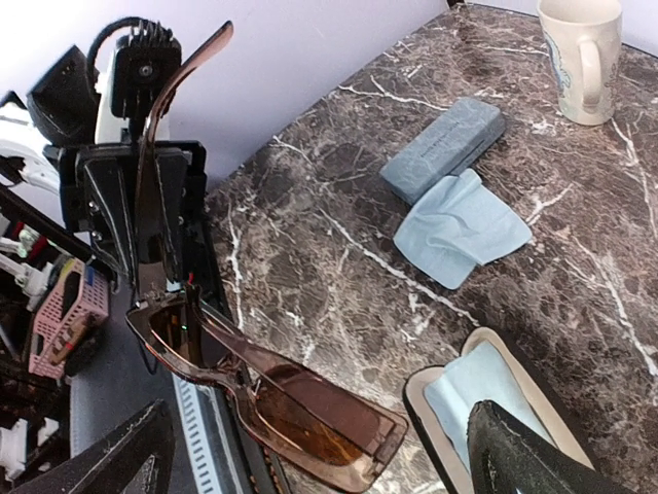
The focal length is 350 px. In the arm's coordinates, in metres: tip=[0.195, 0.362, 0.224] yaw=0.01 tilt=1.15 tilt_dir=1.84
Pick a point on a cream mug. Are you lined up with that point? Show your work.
Cream mug: pixel (581, 28)
Spot straight below the gripper: (353, 433)
Offset right in the image ≈ 0.234 m
Offset up in the image ≈ 0.278 m
Image right, in the arm's axes = (cos(yaw), sin(yaw)) = (cos(0.01), sin(0.01)) = (1.000, 0.010)
Image up, in the arm's axes = (-sin(yaw), cos(yaw)) = (-0.010, 1.000)
Move = offset right × image right + offset up × image up = 0.234 × (1.000, 0.010) + 0.278 × (-0.010, 1.000) = (0.231, 0.280) m
Target = tip + move = (0.195, 0.362) + (0.231, 0.280) = (0.426, 0.642) m
Distance to move = √(0.231² + 0.280²) = 0.363 m
Lined up (within 0.02 m)? 0.363 ≥ 0.02, so no
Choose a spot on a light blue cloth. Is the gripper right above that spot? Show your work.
Light blue cloth: pixel (460, 228)
Spot straight below the gripper: (353, 433)
Offset right in the image ≈ 0.046 m
Offset up in the image ≈ 0.200 m
Image right, in the arm's axes = (cos(yaw), sin(yaw)) = (cos(0.01), sin(0.01)) = (1.000, 0.010)
Image up, in the arm's axes = (-sin(yaw), cos(yaw)) = (-0.010, 1.000)
Move = offset right × image right + offset up × image up = 0.046 × (1.000, 0.010) + 0.200 × (-0.010, 1.000) = (0.044, 0.200) m
Target = tip + move = (0.195, 0.362) + (0.044, 0.200) = (0.239, 0.562) m
Distance to move = √(0.044² + 0.200²) = 0.205 m
Lined up (within 0.02 m)? 0.205 ≥ 0.02, so no
